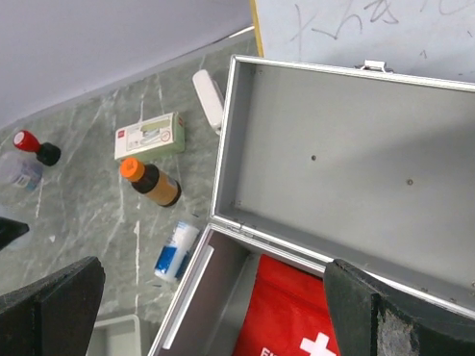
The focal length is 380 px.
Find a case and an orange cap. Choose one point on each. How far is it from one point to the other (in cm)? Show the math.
Case: at (368, 165), depth ≈ 32.8 cm
Orange cap: at (131, 169), depth ≈ 48.9 cm
Offset in the image plane ≈ 24.8 cm
Depth offset = 48.9 - 32.8 = 16.1 cm
Straight-line distance = sqrt(offset in the image plane^2 + depth offset^2) = sqrt(24.8^2 + 16.1^2) = 29.6 cm
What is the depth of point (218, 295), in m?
0.451
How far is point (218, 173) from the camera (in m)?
0.375
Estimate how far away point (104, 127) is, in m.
0.680
